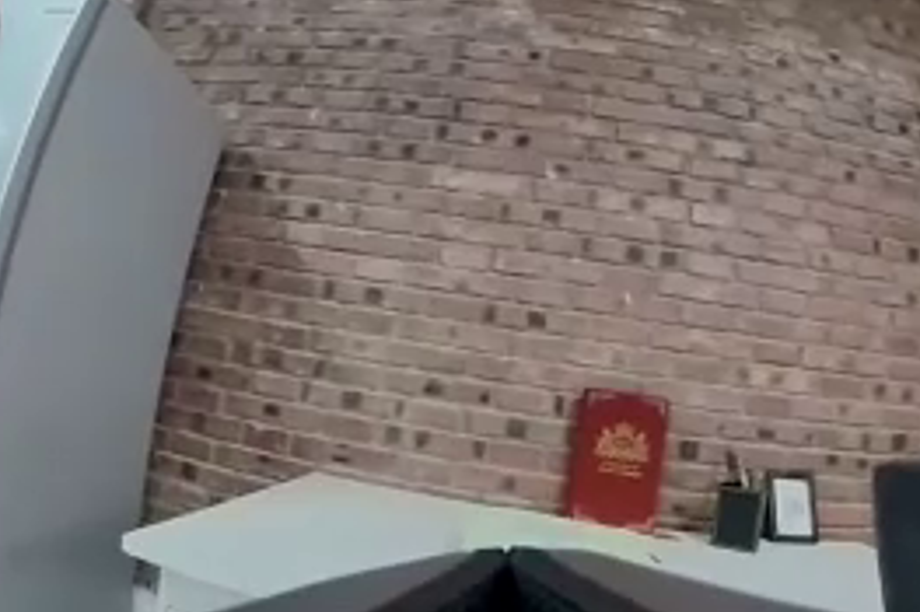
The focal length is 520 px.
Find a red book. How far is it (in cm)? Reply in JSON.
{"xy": [620, 459], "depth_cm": 102.0}
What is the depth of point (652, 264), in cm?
117.2
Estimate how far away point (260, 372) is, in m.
1.118
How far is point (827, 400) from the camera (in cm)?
110.8
